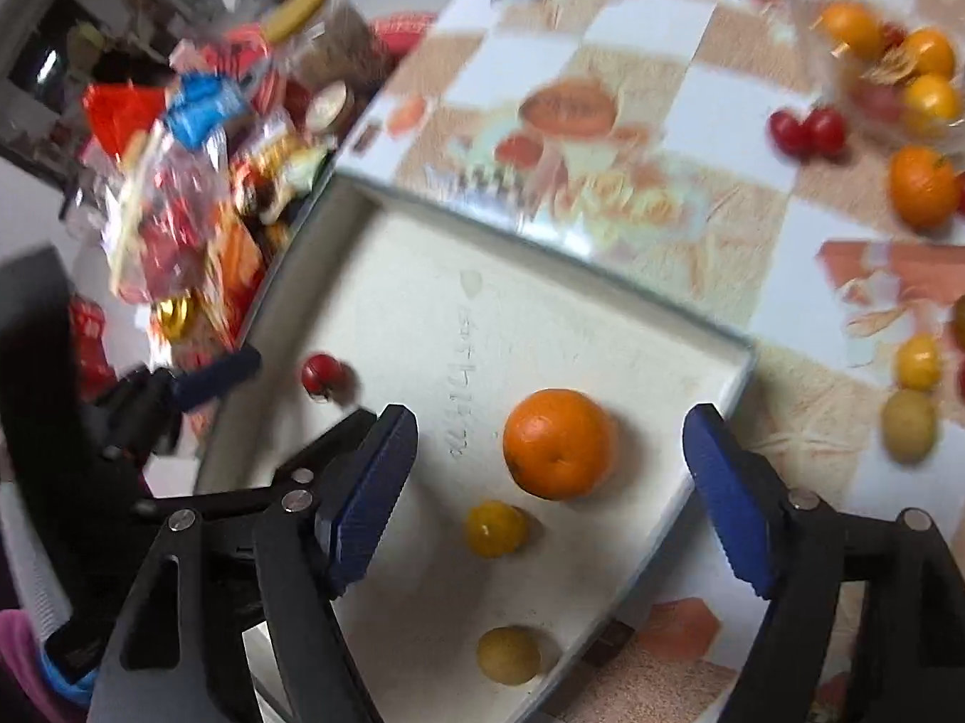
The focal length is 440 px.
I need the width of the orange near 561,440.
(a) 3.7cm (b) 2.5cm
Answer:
a
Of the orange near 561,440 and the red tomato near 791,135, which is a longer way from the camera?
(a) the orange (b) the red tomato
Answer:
b
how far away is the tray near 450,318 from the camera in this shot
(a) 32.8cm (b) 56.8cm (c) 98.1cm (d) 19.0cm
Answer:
d
